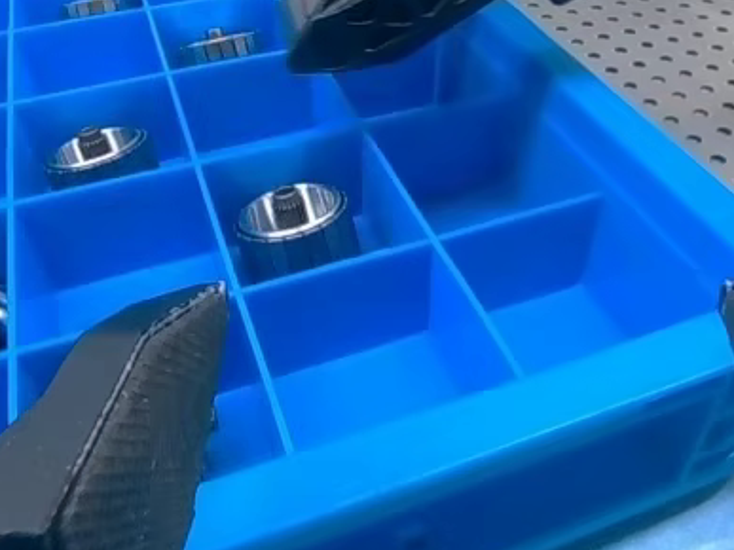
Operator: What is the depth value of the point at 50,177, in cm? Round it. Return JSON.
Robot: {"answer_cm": 24}
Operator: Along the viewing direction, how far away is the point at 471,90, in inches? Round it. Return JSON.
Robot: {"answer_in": 11}
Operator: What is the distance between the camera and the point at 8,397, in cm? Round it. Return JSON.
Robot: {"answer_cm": 17}
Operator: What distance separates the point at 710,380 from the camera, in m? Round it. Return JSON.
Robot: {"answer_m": 0.14}
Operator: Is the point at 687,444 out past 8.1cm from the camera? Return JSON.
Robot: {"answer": true}
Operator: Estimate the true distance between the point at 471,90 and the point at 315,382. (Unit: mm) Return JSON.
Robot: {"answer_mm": 123}
